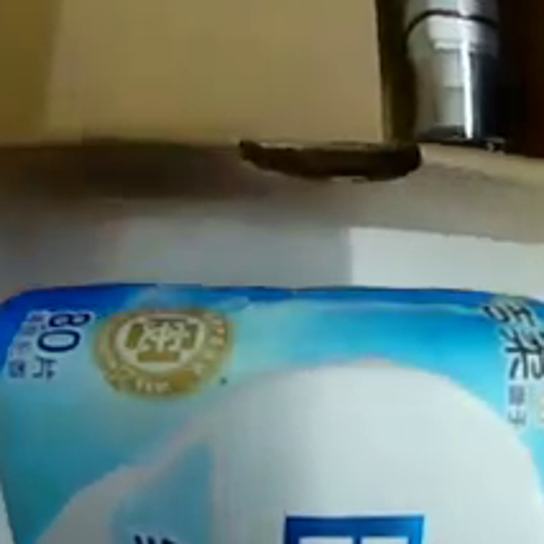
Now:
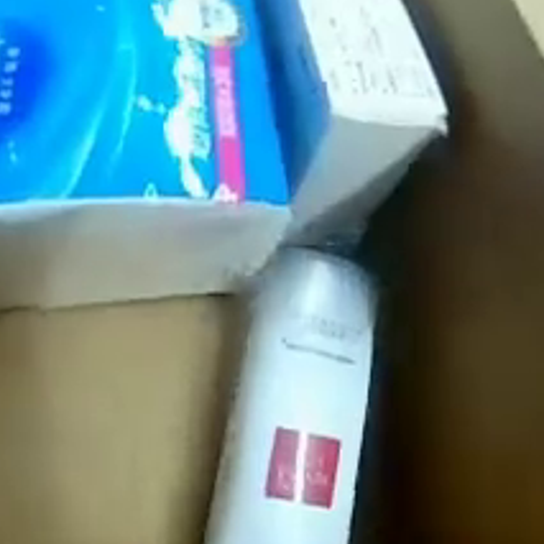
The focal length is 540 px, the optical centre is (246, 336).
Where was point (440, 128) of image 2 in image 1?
out of view
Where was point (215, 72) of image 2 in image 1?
out of view
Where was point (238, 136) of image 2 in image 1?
out of view
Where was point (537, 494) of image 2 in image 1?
out of view
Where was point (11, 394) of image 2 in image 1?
out of view
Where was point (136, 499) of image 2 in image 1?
out of view
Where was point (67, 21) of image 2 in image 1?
out of view
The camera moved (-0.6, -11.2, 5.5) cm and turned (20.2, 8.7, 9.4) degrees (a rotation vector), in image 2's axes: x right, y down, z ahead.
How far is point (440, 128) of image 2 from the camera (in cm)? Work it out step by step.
Match in image 1: out of view, so can't triangulate
Depth by eye ≈ 10.4 cm
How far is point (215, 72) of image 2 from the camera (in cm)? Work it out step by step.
Match in image 1: out of view, so can't triangulate
Depth by eye ≈ 10.1 cm
